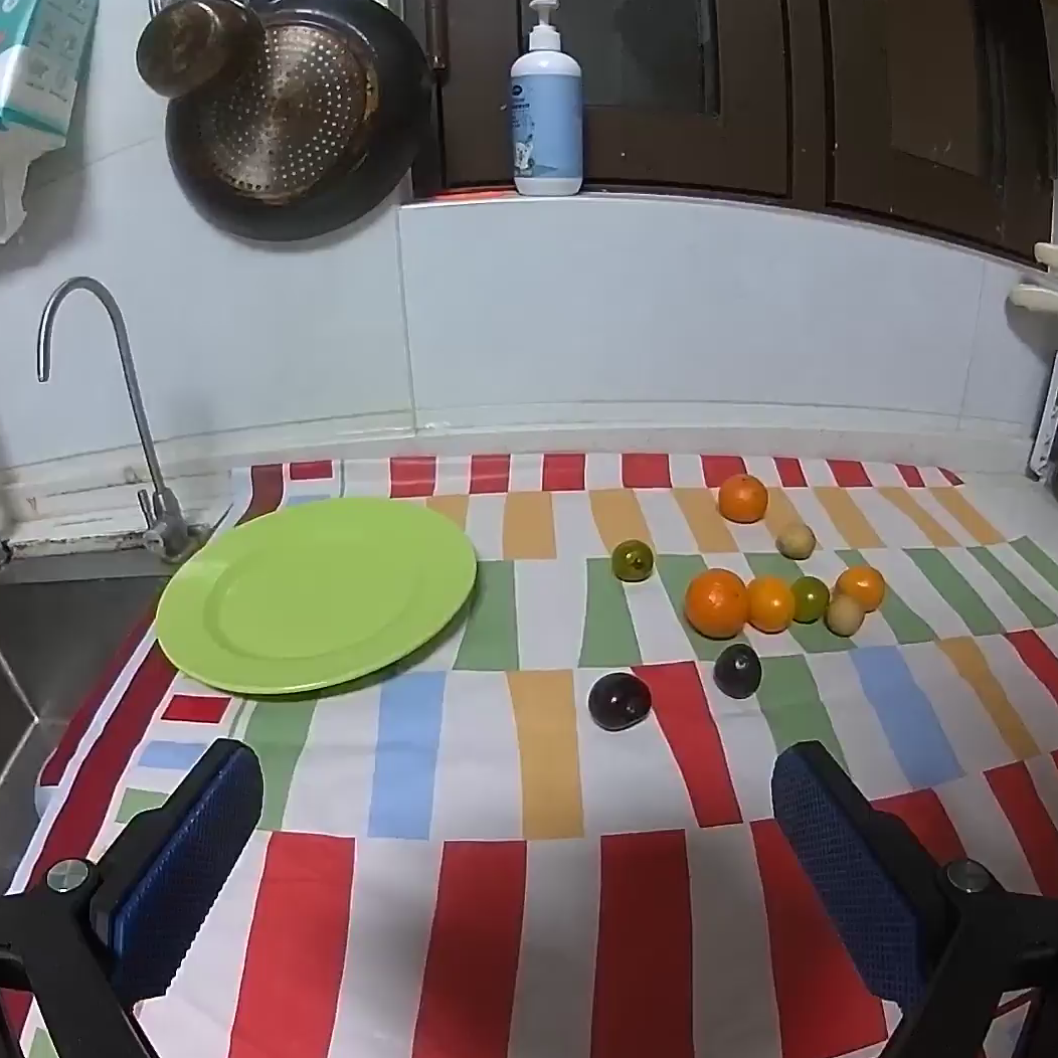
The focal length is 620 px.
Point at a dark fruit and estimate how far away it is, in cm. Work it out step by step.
Pixel: (615, 701)
Edges: (591, 714), (646, 687)
Span in the image = sqrt((646 - 591)^2 + (714 - 687)^2) = 61 px
Physical span: about 3.1 cm
Distance = focal length * physical span / span in the image = 620 * 3.1 / 61 = 31.5 cm
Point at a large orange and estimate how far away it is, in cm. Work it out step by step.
Pixel: (716, 596)
Edges: (717, 569), (717, 638)
Span in the image = 638 - 569 = 69 px
Physical span: about 4.0 cm
Distance = focal length * physical span / span in the image = 620 * 4.0 / 69 = 35.9 cm
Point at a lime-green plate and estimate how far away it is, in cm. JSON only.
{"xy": [314, 596], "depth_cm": 40.3}
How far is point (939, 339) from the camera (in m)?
0.501
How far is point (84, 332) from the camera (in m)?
0.471
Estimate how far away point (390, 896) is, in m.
0.227
